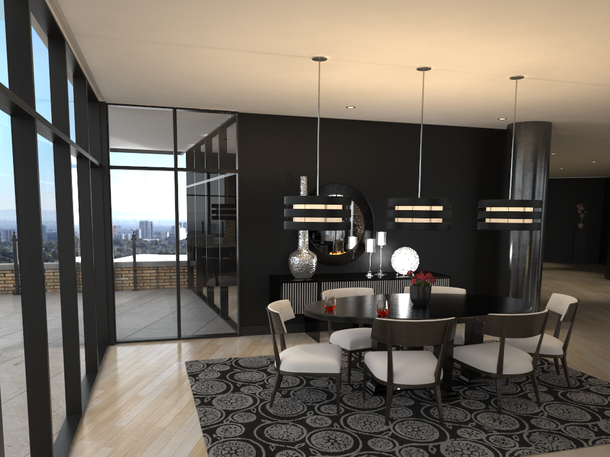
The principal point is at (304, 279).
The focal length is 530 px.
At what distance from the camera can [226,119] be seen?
6.25 metres

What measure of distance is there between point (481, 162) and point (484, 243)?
1.13 meters

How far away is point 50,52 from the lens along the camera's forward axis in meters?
3.37

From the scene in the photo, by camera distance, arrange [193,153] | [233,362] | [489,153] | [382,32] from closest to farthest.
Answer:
[382,32], [233,362], [193,153], [489,153]

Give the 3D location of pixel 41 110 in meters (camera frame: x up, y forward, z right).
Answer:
(0.98, 3.08, -1.54)

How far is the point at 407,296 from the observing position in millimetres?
5019

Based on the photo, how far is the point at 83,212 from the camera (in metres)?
4.70

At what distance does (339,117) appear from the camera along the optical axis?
658 cm

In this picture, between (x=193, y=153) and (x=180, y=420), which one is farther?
(x=193, y=153)

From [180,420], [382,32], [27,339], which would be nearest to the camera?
[27,339]

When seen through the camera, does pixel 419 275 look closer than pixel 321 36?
No

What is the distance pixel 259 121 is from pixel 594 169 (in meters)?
11.1

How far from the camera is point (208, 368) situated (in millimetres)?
5160

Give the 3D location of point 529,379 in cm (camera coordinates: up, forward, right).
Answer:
(-94, 493, 211)

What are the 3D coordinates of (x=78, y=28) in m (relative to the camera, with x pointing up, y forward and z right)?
(1.64, 3.45, -1.49)

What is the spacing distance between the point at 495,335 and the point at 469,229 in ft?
12.0

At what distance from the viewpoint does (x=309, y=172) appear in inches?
261

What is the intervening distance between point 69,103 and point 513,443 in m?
4.10

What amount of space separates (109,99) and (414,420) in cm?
452

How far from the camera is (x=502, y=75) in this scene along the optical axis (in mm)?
4507

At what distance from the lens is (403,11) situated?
3106 millimetres

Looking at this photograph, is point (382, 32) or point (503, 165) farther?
point (503, 165)

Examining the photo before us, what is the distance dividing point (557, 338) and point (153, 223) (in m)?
4.47
